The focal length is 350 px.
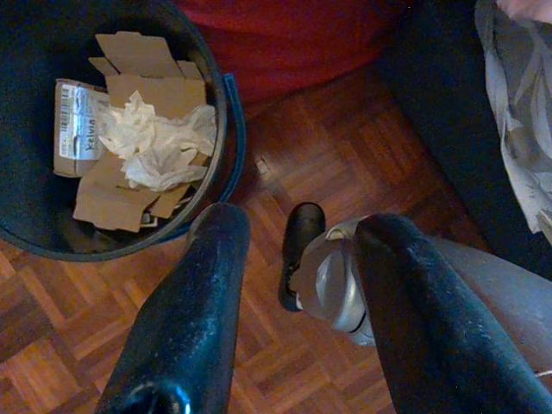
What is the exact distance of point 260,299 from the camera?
2.105 ft

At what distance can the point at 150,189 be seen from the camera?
0.47 meters

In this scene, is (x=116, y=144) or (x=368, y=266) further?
(x=116, y=144)

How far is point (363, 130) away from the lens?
631 mm

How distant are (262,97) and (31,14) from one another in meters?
0.32

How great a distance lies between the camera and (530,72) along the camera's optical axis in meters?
0.34

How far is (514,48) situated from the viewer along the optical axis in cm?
34.5

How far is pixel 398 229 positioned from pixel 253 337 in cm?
61.0

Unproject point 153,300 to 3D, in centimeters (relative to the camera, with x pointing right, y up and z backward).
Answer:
(-2.3, -1.8, -6.5)

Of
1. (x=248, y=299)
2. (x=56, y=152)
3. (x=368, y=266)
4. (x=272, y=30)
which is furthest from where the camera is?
(x=248, y=299)

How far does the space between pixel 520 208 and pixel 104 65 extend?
587mm

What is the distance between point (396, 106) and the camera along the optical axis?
627mm

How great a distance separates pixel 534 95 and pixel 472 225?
34.4 centimetres

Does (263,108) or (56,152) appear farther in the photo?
(263,108)

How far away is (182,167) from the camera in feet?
1.58

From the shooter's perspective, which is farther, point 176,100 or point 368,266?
point 176,100

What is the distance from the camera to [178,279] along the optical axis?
2.57 inches

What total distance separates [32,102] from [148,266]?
323 mm

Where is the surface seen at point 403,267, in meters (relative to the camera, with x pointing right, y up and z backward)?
(0.027, -0.013, -0.073)

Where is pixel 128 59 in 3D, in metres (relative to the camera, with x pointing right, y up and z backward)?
(-0.190, 0.192, -0.444)

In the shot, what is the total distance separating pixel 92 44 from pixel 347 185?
0.45 m

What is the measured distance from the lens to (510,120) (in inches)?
15.41

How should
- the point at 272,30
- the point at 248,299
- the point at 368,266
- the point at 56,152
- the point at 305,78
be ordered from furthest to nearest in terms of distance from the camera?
the point at 248,299 > the point at 305,78 > the point at 56,152 > the point at 272,30 > the point at 368,266
